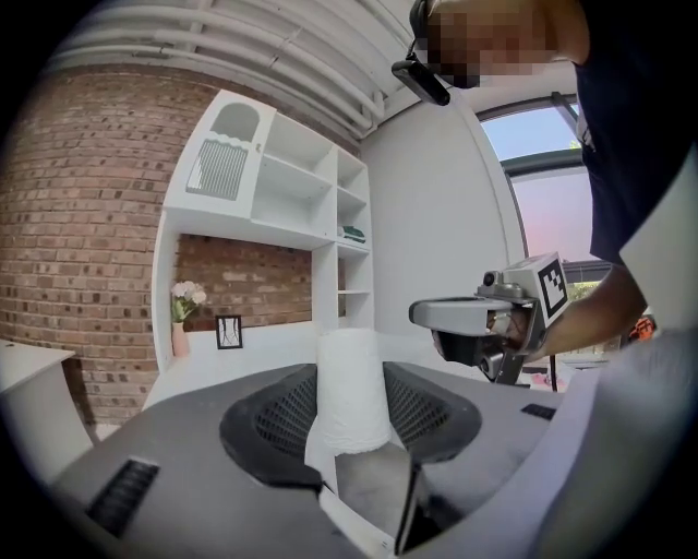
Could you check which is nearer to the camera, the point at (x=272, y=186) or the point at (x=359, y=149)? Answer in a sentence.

Of the point at (x=272, y=186) and the point at (x=359, y=149), the one in front from the camera's view is the point at (x=272, y=186).

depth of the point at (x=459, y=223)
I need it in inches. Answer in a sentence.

The camera sees the point at (x=459, y=223) at a depth of 35.1 inches.

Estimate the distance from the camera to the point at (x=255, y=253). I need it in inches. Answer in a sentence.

The distance between the lens and the point at (x=255, y=253) is 32.4 inches.

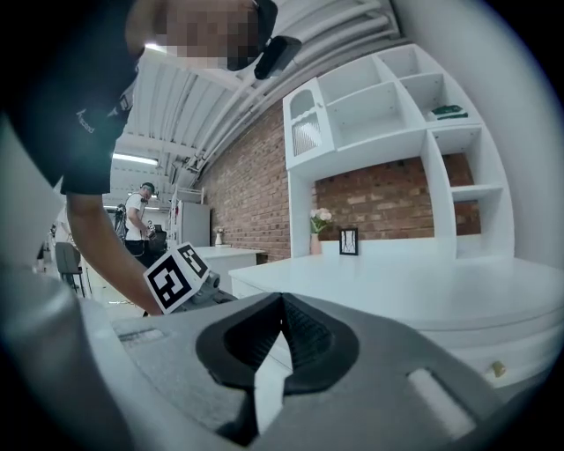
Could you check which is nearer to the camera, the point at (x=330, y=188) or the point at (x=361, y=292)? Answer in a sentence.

Of the point at (x=330, y=188) and the point at (x=361, y=292), the one in front from the camera's view is the point at (x=361, y=292).

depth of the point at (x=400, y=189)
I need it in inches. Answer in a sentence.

The camera sees the point at (x=400, y=189) at a depth of 24.0 inches.

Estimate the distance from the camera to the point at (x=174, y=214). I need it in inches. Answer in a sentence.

The distance between the lens and the point at (x=174, y=214) is 88.9 inches.

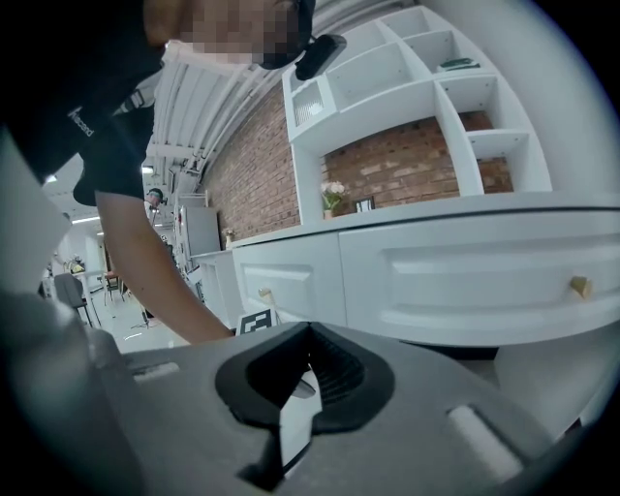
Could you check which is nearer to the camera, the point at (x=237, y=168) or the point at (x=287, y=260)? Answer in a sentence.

Of the point at (x=237, y=168) and the point at (x=287, y=260), the one in front from the camera's view is the point at (x=287, y=260).

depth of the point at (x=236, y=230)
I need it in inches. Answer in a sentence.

The camera sees the point at (x=236, y=230) at a depth of 75.0 inches.

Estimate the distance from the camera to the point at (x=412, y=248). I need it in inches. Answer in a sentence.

The distance between the lens and the point at (x=412, y=248) is 5.5 inches.

